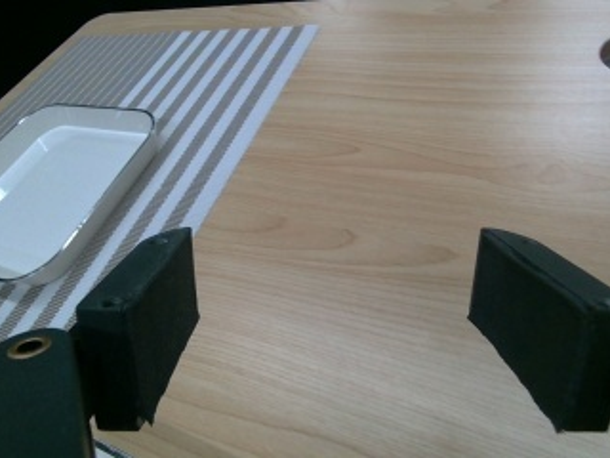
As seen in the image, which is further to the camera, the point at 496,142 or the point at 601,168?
the point at 496,142

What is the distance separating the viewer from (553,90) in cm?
24.6

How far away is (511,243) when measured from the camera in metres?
0.087

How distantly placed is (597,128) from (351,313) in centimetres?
16.6

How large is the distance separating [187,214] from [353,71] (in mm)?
160

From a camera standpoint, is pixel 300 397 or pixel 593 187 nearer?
pixel 300 397

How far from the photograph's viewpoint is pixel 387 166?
0.242 meters

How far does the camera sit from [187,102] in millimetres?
335

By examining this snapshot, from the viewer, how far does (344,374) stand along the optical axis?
177mm

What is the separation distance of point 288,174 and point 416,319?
4.72 inches

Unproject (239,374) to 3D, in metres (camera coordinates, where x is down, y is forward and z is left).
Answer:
(0.067, 0.189, 0.030)

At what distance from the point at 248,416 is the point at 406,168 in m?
0.154

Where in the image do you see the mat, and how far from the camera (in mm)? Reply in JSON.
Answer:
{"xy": [212, 77], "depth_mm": 348}

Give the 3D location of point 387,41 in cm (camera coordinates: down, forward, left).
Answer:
(-14.4, 31.8, -6.4)

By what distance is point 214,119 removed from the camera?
1.023 feet

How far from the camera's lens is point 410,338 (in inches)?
7.07

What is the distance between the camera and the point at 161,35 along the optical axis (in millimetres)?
422

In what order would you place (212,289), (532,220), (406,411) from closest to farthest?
(406,411) → (532,220) → (212,289)
